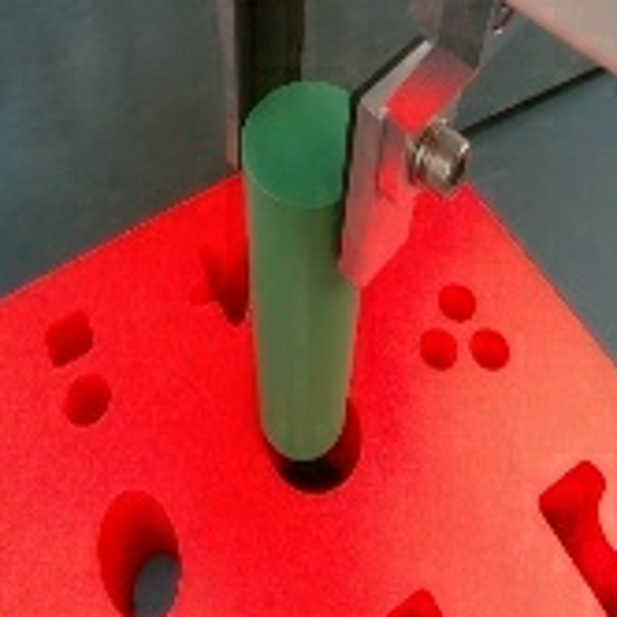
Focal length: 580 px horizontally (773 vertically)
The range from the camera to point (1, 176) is 26.8 centimetres.
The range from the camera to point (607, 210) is 33.9 centimetres.
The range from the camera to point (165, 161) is 29.4 centimetres.
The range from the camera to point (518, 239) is 32.8 centimetres.
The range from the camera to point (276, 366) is 17.0 centimetres.
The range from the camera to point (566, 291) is 31.2 centimetres.
